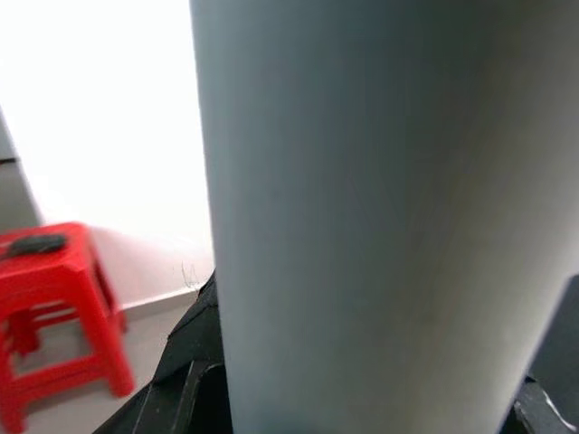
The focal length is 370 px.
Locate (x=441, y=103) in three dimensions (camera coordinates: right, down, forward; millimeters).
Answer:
(20, -14, 47)

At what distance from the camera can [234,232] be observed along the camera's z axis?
61 millimetres

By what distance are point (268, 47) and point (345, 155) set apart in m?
0.018

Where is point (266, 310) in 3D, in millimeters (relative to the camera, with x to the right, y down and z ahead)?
(-4, 16, 61)

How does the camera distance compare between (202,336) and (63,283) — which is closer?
(202,336)

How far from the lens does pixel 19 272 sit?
86.1 centimetres

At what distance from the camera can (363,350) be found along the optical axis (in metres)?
0.059

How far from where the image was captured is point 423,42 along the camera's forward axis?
0.149 feet

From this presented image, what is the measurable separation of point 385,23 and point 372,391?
0.056 meters

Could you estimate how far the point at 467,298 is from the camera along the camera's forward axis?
0.054 m

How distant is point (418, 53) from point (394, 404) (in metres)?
0.056

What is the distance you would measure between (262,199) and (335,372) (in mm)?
31

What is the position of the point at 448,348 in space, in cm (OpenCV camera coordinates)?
(2.5, 2.1, 5.7)

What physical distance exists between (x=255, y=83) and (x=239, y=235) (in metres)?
0.024

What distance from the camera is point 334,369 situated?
61 mm

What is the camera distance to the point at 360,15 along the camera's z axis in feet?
0.149

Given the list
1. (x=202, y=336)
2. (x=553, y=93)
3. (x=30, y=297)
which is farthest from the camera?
(x=30, y=297)

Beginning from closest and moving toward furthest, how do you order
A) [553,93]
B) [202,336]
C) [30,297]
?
[553,93], [202,336], [30,297]

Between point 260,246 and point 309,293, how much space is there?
0.011m

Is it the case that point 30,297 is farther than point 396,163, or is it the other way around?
point 30,297

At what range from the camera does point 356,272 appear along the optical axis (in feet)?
0.177

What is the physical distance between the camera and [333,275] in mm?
55

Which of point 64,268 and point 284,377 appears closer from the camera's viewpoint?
point 284,377
